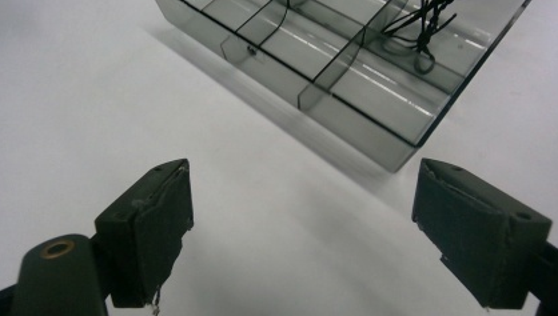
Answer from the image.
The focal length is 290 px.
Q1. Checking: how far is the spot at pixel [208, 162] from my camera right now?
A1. 6.7 inches

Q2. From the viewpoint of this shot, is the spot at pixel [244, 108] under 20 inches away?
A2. yes

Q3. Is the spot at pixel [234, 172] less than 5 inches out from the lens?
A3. no

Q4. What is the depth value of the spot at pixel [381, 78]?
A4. 7.0 inches

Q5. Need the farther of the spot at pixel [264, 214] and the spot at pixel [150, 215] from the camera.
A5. the spot at pixel [264, 214]

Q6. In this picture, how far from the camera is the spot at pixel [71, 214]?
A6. 6.5 inches

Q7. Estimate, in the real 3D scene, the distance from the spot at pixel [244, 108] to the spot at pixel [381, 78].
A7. 3.4 inches

